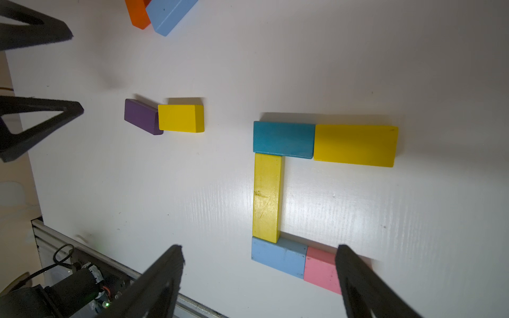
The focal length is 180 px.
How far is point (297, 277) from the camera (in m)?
0.186
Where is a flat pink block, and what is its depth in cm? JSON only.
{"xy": [320, 268], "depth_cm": 17.3}
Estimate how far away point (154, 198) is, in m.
0.266
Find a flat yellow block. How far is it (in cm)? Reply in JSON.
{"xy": [355, 145], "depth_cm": 14.6}
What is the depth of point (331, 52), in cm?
15.4
